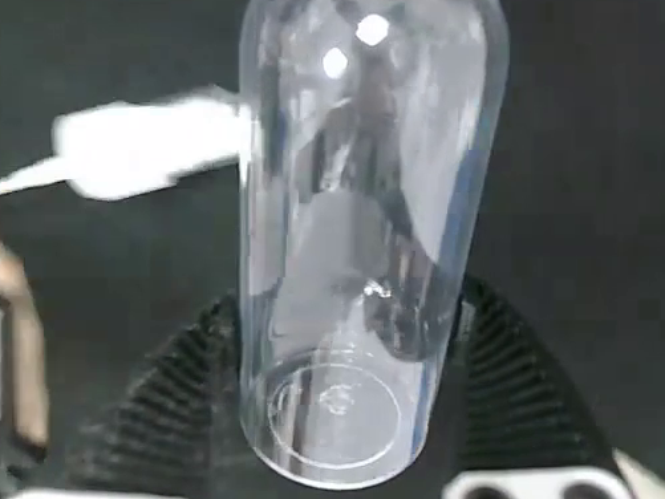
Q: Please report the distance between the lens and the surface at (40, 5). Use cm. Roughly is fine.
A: It's 16 cm away.
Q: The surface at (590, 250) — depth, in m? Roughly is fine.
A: I'd estimate 0.20 m.
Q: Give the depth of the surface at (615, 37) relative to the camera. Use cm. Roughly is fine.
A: Somewhere near 17 cm.
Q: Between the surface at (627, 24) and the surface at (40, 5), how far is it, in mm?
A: Around 157 mm.
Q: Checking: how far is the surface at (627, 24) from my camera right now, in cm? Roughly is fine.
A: Approximately 16 cm.
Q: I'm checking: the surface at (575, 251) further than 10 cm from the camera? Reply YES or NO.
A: YES.
